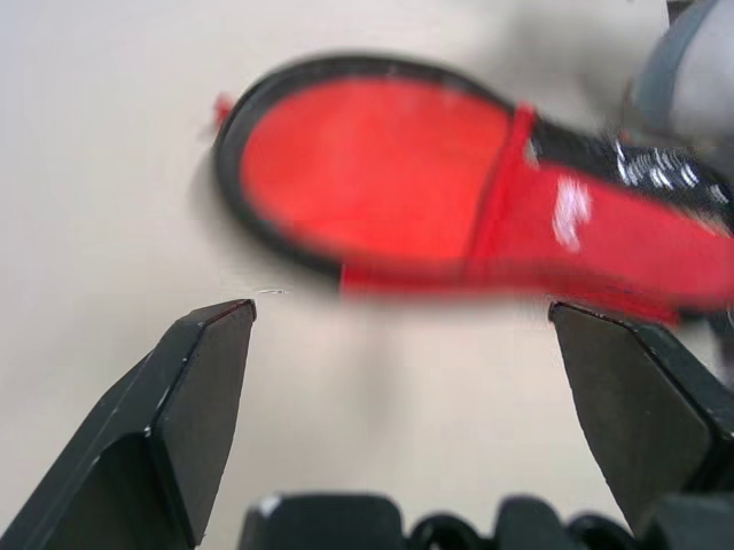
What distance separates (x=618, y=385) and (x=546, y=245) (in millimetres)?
149

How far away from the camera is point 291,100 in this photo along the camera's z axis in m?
0.282

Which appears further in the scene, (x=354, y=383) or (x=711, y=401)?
(x=354, y=383)

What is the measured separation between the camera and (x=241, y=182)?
0.241 metres

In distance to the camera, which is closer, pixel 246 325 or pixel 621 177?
pixel 246 325

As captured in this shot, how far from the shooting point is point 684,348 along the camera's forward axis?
7.1 cm

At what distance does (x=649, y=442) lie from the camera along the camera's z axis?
0.069 m

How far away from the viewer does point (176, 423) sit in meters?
0.062

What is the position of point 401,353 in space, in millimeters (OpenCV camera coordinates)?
(15, 34, 197)

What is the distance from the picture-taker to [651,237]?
216mm

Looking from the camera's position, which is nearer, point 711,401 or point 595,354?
point 711,401

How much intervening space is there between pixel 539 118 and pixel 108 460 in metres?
0.290

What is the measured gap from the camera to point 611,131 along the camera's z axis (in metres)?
0.297

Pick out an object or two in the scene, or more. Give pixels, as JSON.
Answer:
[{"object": "case", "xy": [379, 173]}]

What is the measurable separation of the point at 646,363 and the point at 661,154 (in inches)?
9.48

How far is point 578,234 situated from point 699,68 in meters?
0.128

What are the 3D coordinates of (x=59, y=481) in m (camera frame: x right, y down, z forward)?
(-0.037, 0.025, 0.054)

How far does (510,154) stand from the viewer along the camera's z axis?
10.29 inches
